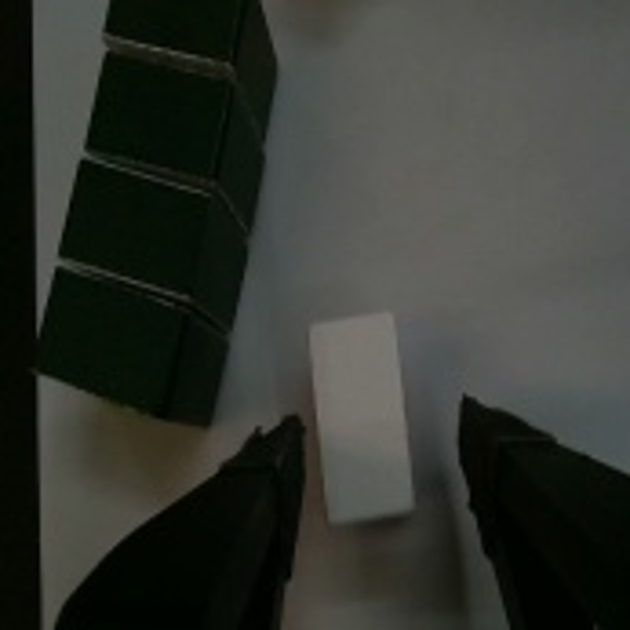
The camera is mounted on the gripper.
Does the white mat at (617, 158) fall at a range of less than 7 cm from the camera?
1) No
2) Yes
1

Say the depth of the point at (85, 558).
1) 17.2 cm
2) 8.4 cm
1

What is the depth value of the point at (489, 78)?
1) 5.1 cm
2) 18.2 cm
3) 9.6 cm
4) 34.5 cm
2

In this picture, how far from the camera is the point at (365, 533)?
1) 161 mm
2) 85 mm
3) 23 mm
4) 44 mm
1

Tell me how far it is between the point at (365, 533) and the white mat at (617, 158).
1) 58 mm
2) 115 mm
2

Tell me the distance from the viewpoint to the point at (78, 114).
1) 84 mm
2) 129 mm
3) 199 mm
3

